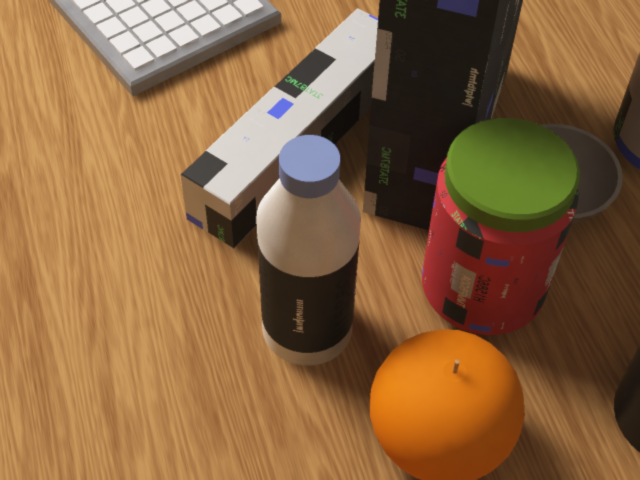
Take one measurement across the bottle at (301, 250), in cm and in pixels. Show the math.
Physical size ≈ 5.3 cm
Opposite edges: (258, 250), (358, 250)
Apparent size = 358 - 258 = 100 px
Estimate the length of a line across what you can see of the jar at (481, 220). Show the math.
Physical size ≈ 7.5 cm
Opposite edges: (433, 204), (562, 247)
Apparent size = √((562 - 433)² + (247 - 204)²) = 136 px
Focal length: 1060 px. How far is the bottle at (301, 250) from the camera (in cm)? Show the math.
Depth = focal length × physical size / apparent size = 1060 × 5.3 / 100 = 56.2 cm
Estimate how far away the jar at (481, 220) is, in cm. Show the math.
Depth = focal length × physical size / apparent size = 1060 × 7.5 / 136 = 58.5 cm
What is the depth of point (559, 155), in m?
0.574
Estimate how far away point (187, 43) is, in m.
0.767
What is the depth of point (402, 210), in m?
0.683
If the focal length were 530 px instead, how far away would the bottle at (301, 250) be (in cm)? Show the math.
Depth = focal length × physical size / apparent size = 530 × 5.3 / 100 = 28.1 cm
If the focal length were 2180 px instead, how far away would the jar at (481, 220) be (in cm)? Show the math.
Depth = focal length × physical size / apparent size = 2180 × 7.5 / 136 = 120.2 cm
